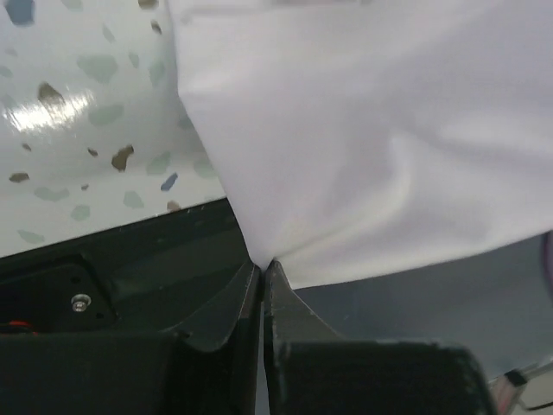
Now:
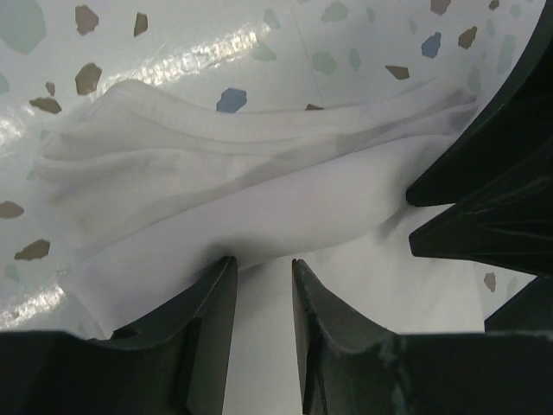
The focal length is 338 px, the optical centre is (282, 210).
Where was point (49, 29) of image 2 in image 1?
out of view
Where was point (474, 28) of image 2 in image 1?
out of view
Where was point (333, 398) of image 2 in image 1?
on the gripper
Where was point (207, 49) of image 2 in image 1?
out of view
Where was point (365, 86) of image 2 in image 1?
out of view
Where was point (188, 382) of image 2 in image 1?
on the gripper
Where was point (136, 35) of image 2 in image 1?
out of view
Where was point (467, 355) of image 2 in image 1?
on the gripper
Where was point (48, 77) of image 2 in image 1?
out of view
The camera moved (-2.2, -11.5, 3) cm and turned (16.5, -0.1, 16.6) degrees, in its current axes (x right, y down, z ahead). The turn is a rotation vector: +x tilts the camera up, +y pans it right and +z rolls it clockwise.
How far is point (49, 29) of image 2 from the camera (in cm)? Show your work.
Same point in image 1: out of view, so can't triangulate
Estimated depth ≈ 13.0 cm
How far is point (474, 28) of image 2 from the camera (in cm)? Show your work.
Same point in image 1: out of view, so can't triangulate
Estimated depth ≈ 21.8 cm
